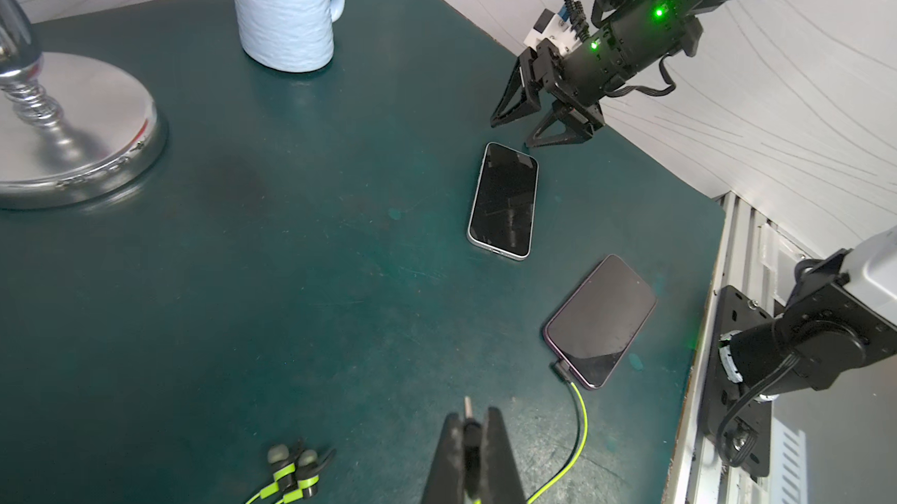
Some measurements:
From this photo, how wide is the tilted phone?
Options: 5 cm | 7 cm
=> 7 cm
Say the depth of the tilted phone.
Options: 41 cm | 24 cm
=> 41 cm
